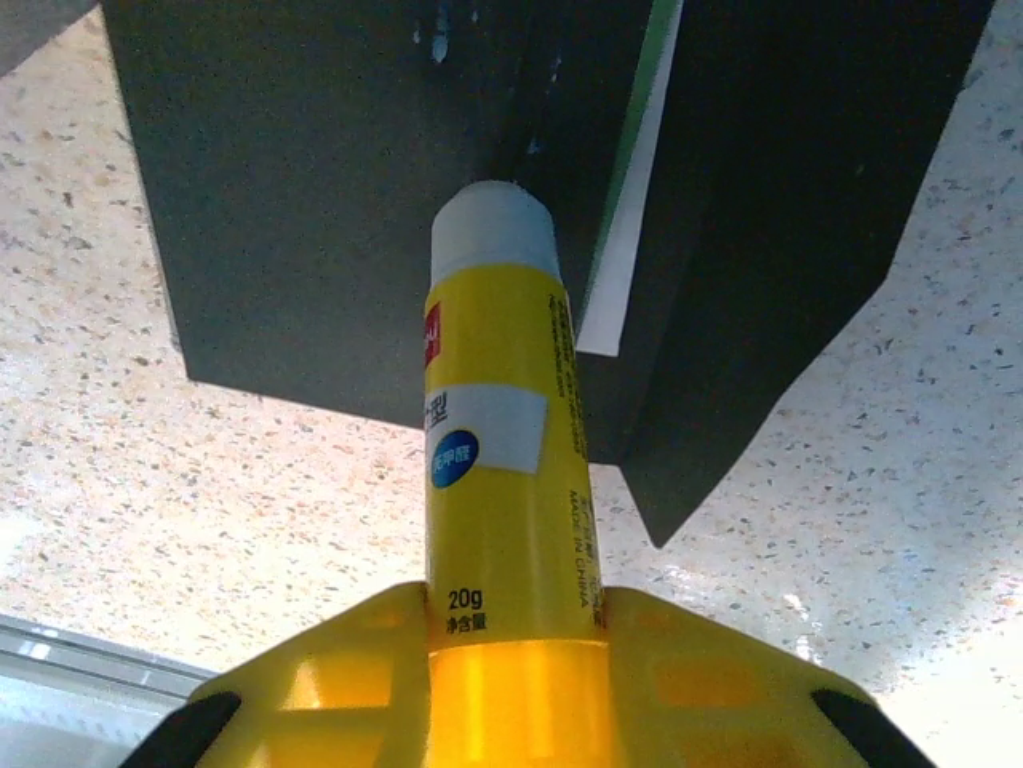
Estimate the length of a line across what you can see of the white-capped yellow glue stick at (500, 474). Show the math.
Actual size ≈ 2.3 cm
Opposite edges: (427, 476), (586, 473)
Apparent size = √((586 - 427)² + (476 - 473)²) = 159 px
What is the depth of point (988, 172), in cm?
11.9
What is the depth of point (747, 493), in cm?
18.0
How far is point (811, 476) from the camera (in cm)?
17.3
